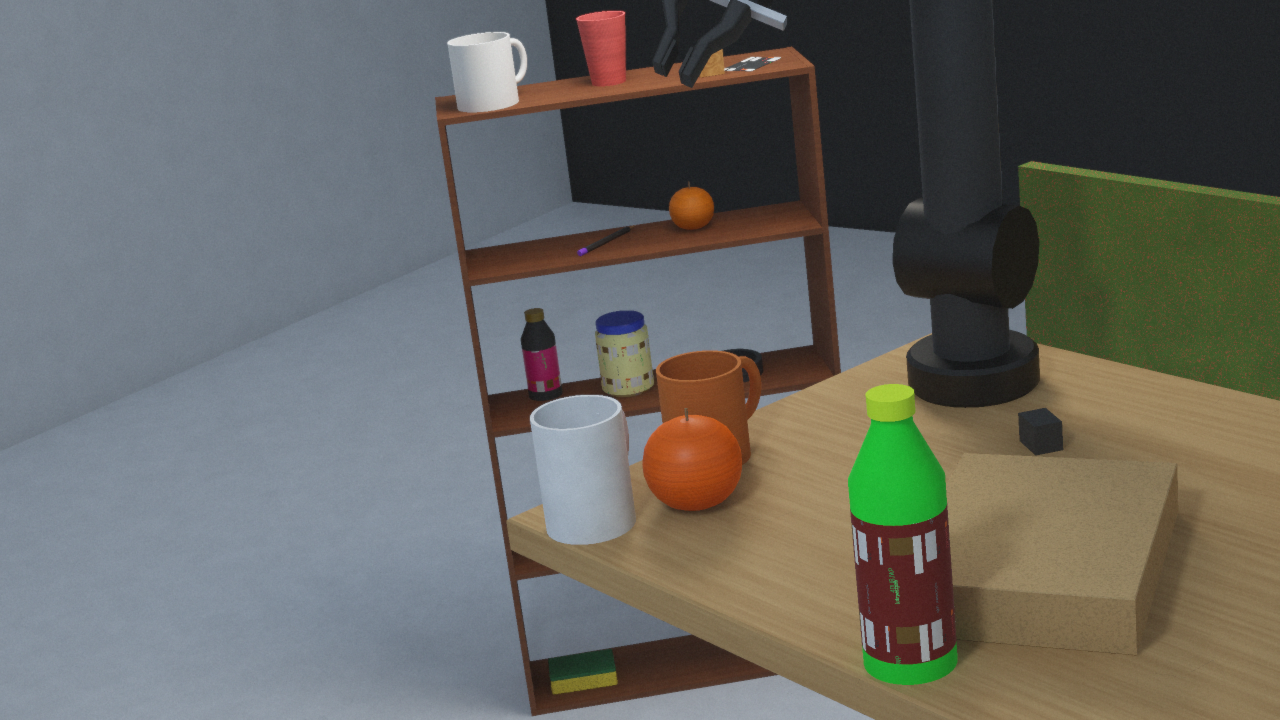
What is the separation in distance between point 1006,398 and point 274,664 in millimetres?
1949

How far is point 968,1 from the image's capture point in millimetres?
1505

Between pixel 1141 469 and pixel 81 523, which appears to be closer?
pixel 1141 469

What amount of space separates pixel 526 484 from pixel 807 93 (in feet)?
4.547

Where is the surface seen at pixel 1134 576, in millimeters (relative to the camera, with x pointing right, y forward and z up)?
(321, 1202, -140)

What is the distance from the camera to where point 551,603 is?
130.63 inches

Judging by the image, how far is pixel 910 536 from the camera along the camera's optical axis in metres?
1.152

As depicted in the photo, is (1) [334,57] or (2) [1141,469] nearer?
(2) [1141,469]

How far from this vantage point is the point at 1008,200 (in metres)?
4.919

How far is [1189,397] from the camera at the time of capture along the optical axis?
1569 millimetres

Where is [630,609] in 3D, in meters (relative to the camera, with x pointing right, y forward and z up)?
(-0.017, 3.261, -0.439)

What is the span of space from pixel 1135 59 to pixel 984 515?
3.498 metres

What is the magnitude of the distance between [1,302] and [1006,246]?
3306mm

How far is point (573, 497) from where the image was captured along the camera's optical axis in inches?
56.17

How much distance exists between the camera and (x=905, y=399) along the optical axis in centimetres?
113.9

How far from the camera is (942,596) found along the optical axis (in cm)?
117.5

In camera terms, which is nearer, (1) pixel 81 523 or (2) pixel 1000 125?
(1) pixel 81 523
